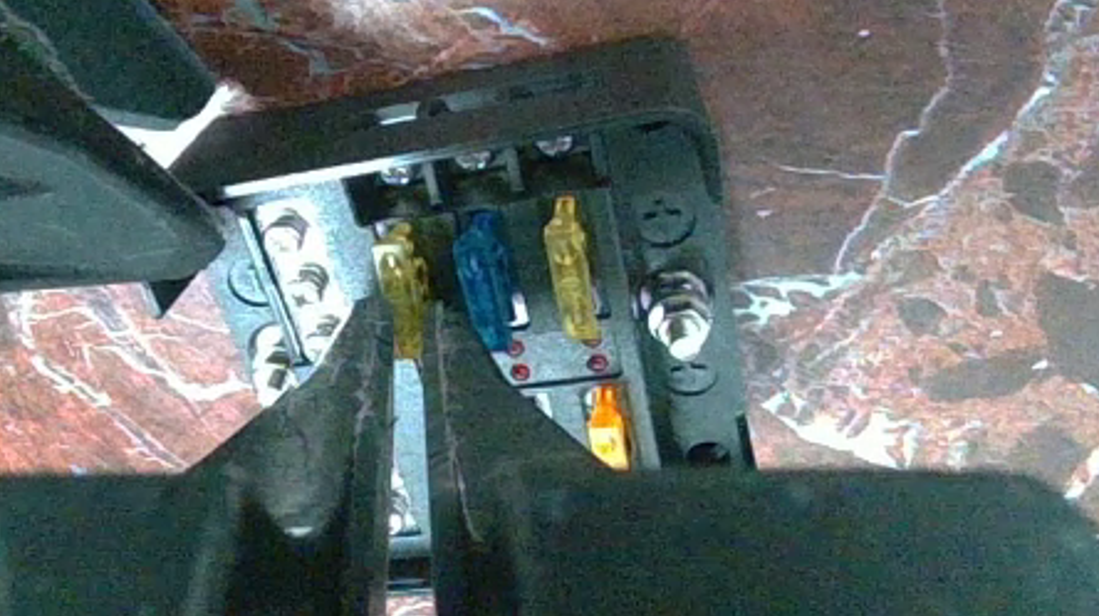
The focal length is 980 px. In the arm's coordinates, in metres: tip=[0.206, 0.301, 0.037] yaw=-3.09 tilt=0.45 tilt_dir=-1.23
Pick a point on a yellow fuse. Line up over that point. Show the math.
Yellow fuse: at (565, 233)
Where the gripper would land: (411, 229)
Offset right in the image ~ 0.027 m
Offset up in the image ~ 0.018 m
Image right, in the arm's axes = (cos(yaw), sin(yaw)) = (cos(-3.09), sin(-3.09)) = (-0.999, -0.052)
Image up, in the arm's axes = (-sin(yaw), cos(yaw)) = (0.052, -0.999)
Move = offset right * image right + offset up * image up = 0.027 * (-0.999, -0.052) + 0.018 * (0.052, -0.999) = (-0.026, -0.019) m
Goal = tip + move = (0.206, 0.301) + (-0.026, -0.019) = (0.180, 0.282) m
Length of the move = sqrt((-0.026)**2 + (-0.019)**2) = 0.032 m
Lined up before moving (within 0.02 m)? 0.032 >= 0.02, so no
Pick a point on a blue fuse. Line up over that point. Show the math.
Blue fuse: at (481, 253)
Where the gripper would land: (411, 229)
Offset right in the image ~ 0.015 m
Offset up in the image ~ 0.014 m (measured parallel to the ground, though from here the point appears below the landing spot)
Image right, in the arm's axes = (cos(yaw), sin(yaw)) = (cos(-3.09), sin(-3.09)) = (-0.999, -0.052)
Image up, in the arm's axes = (-sin(yaw), cos(yaw)) = (0.052, -0.999)
Move = offset right * image right + offset up * image up = 0.015 * (-0.999, -0.052) + 0.014 * (0.052, -0.999) = (-0.014, -0.015) m
Goal = tip + move = (0.206, 0.301) + (-0.014, -0.015) = (0.192, 0.286) m
Length of the move = sqrt((-0.014)**2 + (-0.015)**2) = 0.021 m
Lined up before moving (within 0.02 m)? 0.021 >= 0.02, so no
